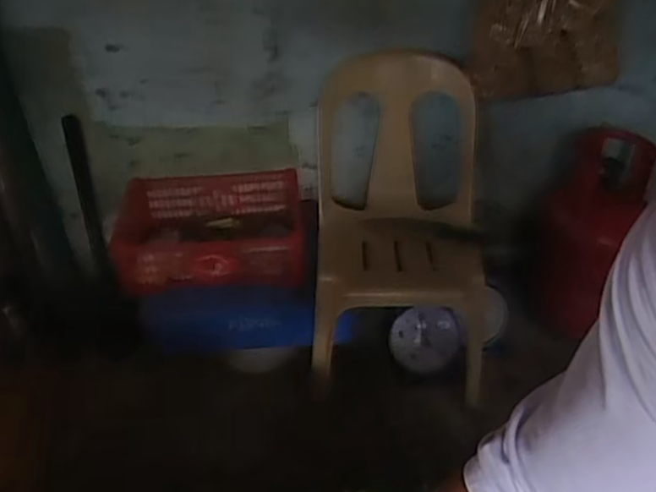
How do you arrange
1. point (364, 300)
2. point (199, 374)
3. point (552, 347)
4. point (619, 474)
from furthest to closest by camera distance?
point (199, 374) > point (552, 347) > point (364, 300) > point (619, 474)

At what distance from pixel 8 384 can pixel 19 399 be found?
5.0cm

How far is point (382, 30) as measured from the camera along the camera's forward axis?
1203mm

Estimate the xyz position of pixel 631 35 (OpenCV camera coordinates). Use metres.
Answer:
(0.595, -0.413, 1.257)

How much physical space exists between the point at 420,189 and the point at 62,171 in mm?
943

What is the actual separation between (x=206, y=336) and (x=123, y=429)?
0.461 metres

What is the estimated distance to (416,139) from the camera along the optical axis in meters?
1.496

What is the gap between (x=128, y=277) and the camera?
4.881ft

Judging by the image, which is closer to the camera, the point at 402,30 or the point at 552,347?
the point at 402,30

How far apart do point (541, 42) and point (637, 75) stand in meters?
0.322

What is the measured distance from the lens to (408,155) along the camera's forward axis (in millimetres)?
1609

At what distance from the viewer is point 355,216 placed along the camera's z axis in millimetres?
1536

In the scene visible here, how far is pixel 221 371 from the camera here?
69.54 inches

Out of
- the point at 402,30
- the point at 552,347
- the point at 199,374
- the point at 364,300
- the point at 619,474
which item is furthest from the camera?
the point at 199,374

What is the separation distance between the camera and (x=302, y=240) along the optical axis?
4.889 feet

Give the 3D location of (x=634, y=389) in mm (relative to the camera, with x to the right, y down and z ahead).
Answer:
(146, 68, 307)

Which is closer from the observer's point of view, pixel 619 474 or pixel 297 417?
pixel 619 474

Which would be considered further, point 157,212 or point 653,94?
point 157,212

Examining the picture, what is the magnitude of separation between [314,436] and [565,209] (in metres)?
0.873

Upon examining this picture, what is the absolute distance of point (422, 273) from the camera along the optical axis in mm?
1476

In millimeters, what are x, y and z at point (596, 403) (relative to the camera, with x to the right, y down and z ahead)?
(134, 79, 321)

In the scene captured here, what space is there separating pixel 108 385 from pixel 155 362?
14.2 centimetres

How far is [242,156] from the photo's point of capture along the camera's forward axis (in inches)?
61.60
